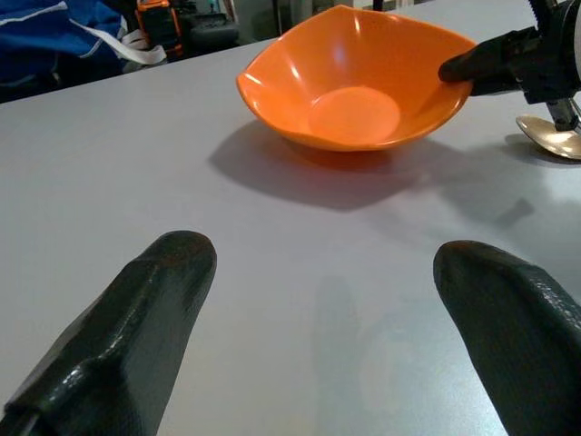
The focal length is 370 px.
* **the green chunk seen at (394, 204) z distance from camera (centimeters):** not in frame
